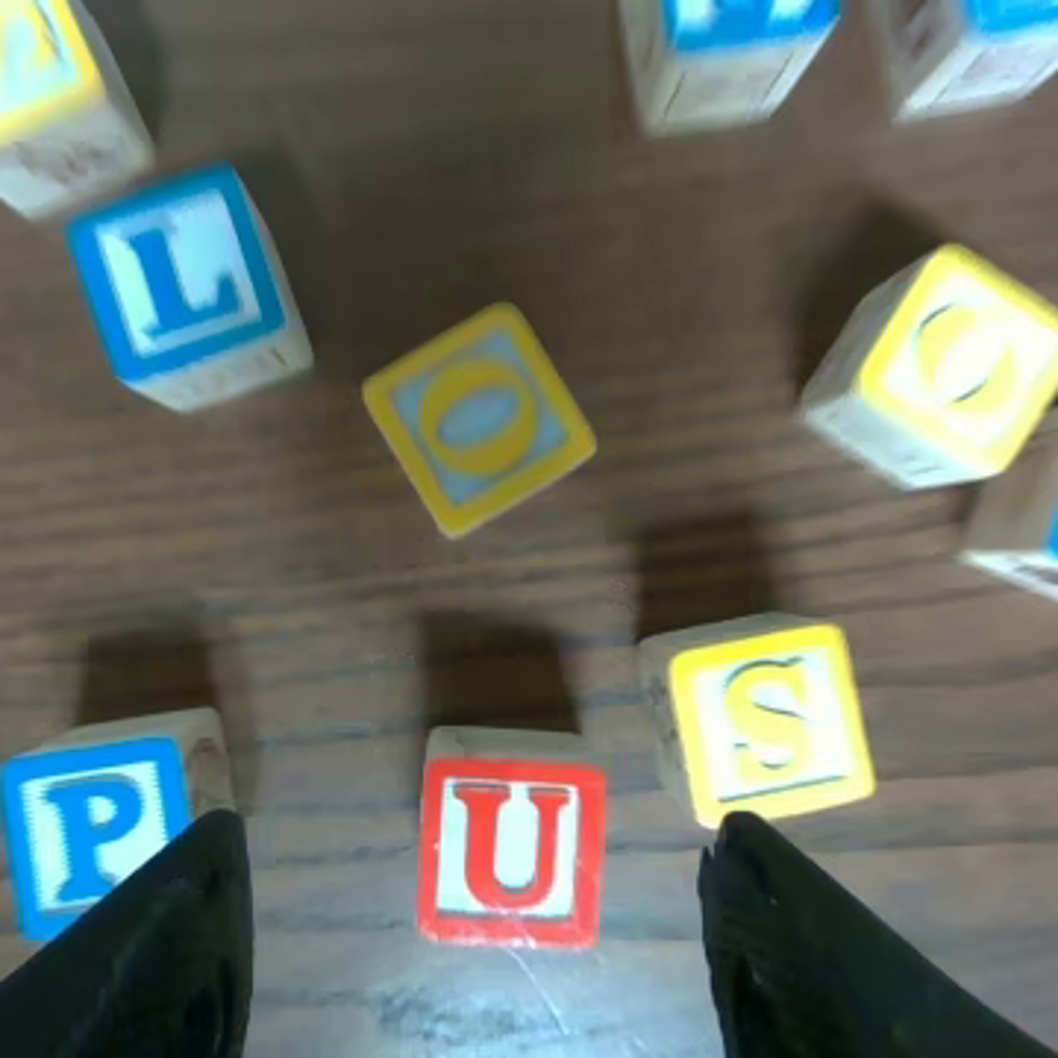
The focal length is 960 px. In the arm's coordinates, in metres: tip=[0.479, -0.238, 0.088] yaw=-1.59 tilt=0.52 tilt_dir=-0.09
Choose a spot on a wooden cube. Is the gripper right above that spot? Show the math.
Wooden cube: pixel (512, 803)
Spot straight below the gripper: (450, 760)
Error right in the picture ≈ 0.010 m
Error up in the picture ≈ -0.007 m
Picture right, in the arm's axes = (cos(yaw), sin(yaw)) = (cos(-1.59), sin(-1.59)) = (-0.019, -1.000)
Picture up, in the arm's axes = (-sin(yaw), cos(yaw)) = (1.000, -0.019)
Move = error right × picture right + error up × picture up = 0.010 × (-0.019, -1.000) + (-0.007) × (1.000, -0.019) = (-0.007, -0.010) m
Target = tip + move = (0.479, -0.238) + (-0.007, -0.010) = (0.472, -0.248) m
Distance to move = √((-0.007)² + (-0.010)²) = 0.012 m
Lined up (within 0.02 m)? 0.012 < 0.02, so yes
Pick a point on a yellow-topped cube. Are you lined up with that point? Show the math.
Yellow-topped cube: pixel (747, 680)
Spot straight below the gripper: (450, 760)
Error right in the picture ≈ 0.049 m
Error up in the picture ≈ 0.013 m
Picture right, in the arm's axes = (cos(yaw), sin(yaw)) = (cos(-1.59), sin(-1.59)) = (-0.019, -1.000)
Picture up, in the arm's axes = (-sin(yaw), cos(yaw)) = (1.000, -0.019)
Move = error right × picture right + error up × picture up = 0.049 × (-0.019, -1.000) + 0.013 × (1.000, -0.019) = (0.012, -0.049) m
Target = tip + move = (0.479, -0.238) + (0.012, -0.049) = (0.491, -0.287) m
Distance to move = √(0.012² + (-0.049)²) = 0.050 m
Lined up (within 0.02 m)? 0.050 ≥ 0.02, so no
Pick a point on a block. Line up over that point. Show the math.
Block: pixel (474, 409)
Spot straight below the gripper: (450, 760)
Error right in the picture ≈ 0.003 m
Error up in the picture ≈ 0.057 m
Picture right, in the arm's axes = (cos(yaw), sin(yaw)) = (cos(-1.59), sin(-1.59)) = (-0.019, -1.000)
Picture up, in the arm's axes = (-sin(yaw), cos(yaw)) = (1.000, -0.019)
Move = error right × picture right + error up × picture up = 0.003 × (-0.019, -1.000) + 0.057 × (1.000, -0.019) = (0.057, -0.004) m
Target = tip + move = (0.479, -0.238) + (0.057, -0.004) = (0.536, -0.242) m
Distance to move = √(0.057² + (-0.004)²) = 0.057 m
Lined up already (within 0.02 m)? 0.057 ≥ 0.02, so no
